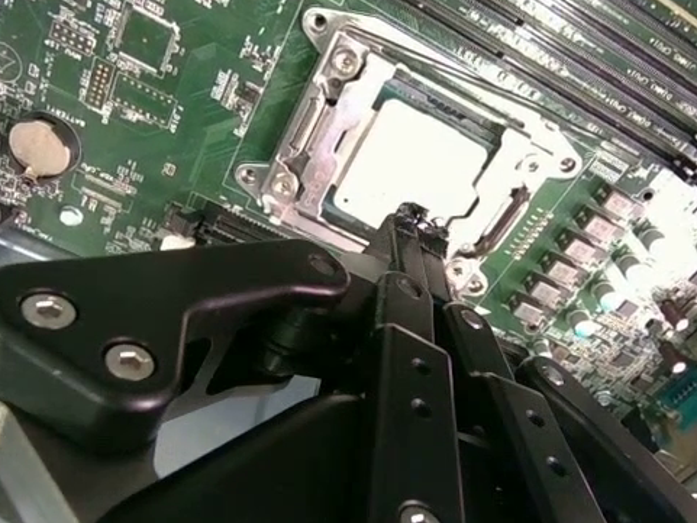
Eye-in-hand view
<question>Camera-to-pixel (689,319) range?</question>
<answer>22.1cm.</answer>
<question>How far apart, point to point, are pixel (161,120) and pixel (226,225)?</question>
<answer>4.1cm.</answer>
<question>Which sits further from the lens, pixel (541,433) or pixel (226,225)?</question>
<answer>Pixel (226,225).</answer>
<question>Say whether pixel (248,271) is located less than 12cm from the camera that shot this. Yes or no?</question>
<answer>Yes.</answer>
<question>How far off is pixel (649,275) from whoever took this picture?</question>
<answer>21.4cm.</answer>
<question>distance from camera to pixel (218,220)?</question>
<answer>20.5cm.</answer>
